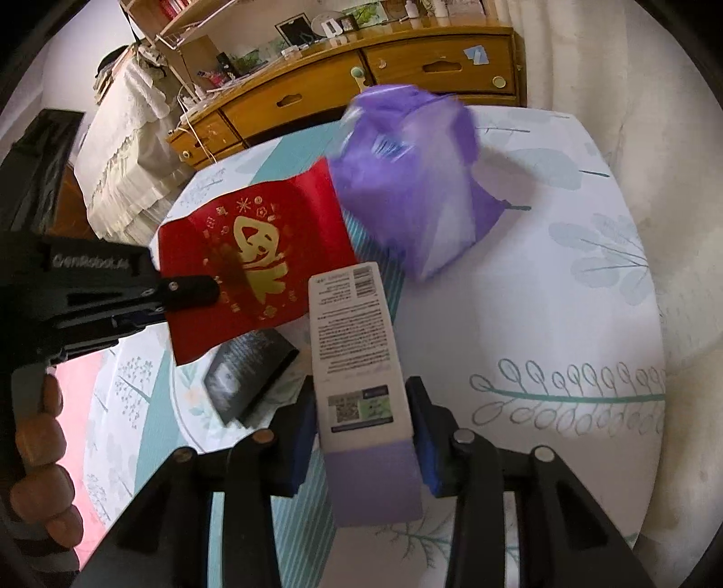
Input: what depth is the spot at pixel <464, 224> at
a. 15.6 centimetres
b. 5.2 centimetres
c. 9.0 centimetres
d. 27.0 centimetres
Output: a
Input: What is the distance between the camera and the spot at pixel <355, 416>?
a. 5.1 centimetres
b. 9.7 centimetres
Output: b
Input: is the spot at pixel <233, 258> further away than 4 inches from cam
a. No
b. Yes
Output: b
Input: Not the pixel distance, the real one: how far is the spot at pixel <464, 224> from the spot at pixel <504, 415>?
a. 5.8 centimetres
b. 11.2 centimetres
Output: b
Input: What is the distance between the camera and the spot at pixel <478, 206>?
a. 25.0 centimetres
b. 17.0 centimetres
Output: b
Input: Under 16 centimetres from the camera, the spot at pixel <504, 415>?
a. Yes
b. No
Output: a
